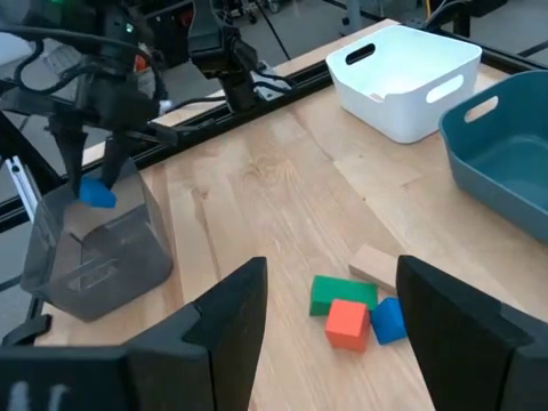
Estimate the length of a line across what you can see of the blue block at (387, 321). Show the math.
Actual size ≈ 3.3 cm
Edge pixels: (381, 301), (394, 340)
Size in pixels = √((394 - 381)² + (340 - 301)²) = 41 px
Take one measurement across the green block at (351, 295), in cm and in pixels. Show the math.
Actual size ≈ 6.0 cm
Edge pixels: (311, 295), (376, 295)
Size in pixels = 376 - 311 = 65 px
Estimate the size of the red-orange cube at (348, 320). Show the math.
Actual size ≈ 3.7 cm
Edge pixels: (344, 347), (351, 302)
Size in pixels = √((351 - 344)² + (347 - 302)²) = 46 px
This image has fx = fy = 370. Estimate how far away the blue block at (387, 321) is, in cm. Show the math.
Distance = focal length · actual size / size in pixels = 370 · 3.3 / 41 = 29.8 cm
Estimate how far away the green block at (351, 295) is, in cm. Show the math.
Distance = focal length · actual size / size in pixels = 370 · 6.0 / 65 = 34.2 cm
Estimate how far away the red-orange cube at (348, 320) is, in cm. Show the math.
Distance = focal length · actual size / size in pixels = 370 · 3.7 / 46 = 29.8 cm
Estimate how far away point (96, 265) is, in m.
0.376
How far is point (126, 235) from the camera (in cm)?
51.7
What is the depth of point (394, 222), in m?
0.400
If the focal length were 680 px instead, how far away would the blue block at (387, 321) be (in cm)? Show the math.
Distance = focal length · actual size / size in pixels = 680 · 3.3 / 41 = 54.7 cm
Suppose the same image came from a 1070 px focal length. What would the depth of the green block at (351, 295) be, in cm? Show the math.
Distance = focal length · actual size / size in pixels = 1070 · 6.0 / 65 = 98.8 cm
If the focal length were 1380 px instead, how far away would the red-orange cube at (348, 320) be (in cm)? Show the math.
Distance = focal length · actual size / size in pixels = 1380 · 3.7 / 46 = 111.0 cm
